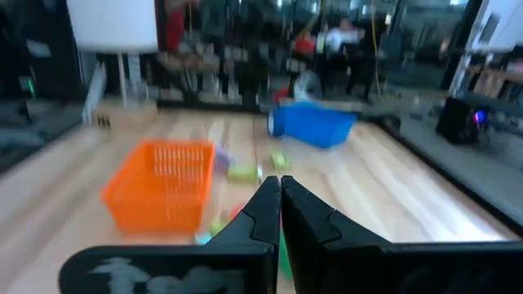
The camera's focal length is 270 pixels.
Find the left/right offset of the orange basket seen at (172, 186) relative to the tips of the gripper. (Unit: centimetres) Left by 14.5 cm.
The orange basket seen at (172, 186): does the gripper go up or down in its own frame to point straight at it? Down.
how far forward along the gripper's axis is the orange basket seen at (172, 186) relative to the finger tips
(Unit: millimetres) 258 mm.
